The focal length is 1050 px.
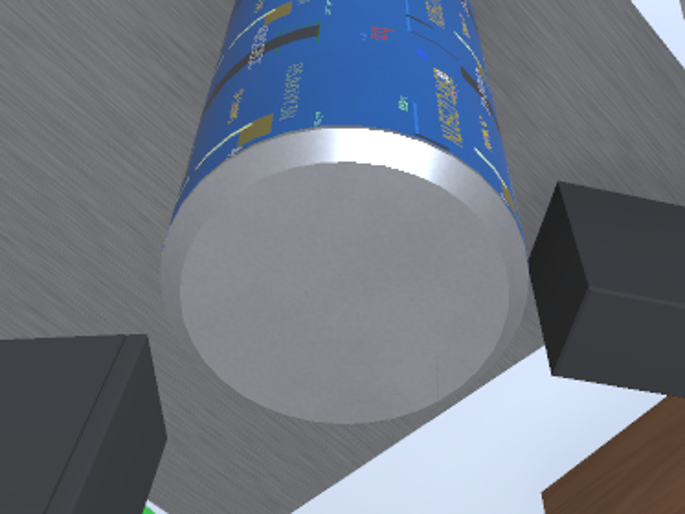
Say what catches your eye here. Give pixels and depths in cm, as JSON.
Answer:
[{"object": "box", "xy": [651, 290], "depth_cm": 27.2}, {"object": "can", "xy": [348, 188], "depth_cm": 17.4}]

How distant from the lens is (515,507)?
397 mm

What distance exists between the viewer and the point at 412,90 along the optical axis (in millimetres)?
188

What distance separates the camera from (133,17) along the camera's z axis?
287 millimetres

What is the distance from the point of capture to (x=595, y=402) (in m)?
0.367

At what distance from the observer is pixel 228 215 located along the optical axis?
6.99 inches

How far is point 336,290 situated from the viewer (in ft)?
0.610
